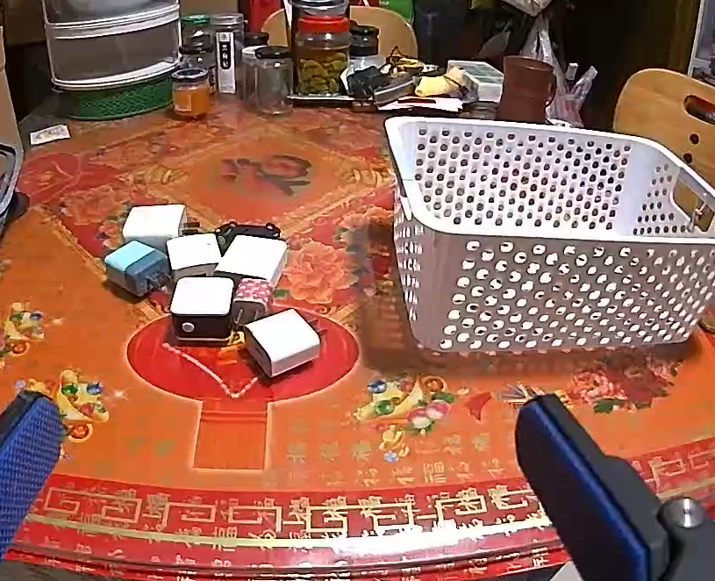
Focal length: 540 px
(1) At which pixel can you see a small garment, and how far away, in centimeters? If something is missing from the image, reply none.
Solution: none
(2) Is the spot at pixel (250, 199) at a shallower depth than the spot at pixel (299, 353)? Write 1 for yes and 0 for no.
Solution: 0
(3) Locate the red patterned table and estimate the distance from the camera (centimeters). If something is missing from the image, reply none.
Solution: (288, 477), 33.4 cm
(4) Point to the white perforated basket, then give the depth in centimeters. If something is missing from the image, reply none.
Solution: (560, 249), 35.0 cm
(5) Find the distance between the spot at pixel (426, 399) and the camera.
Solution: Approximately 39.7 cm
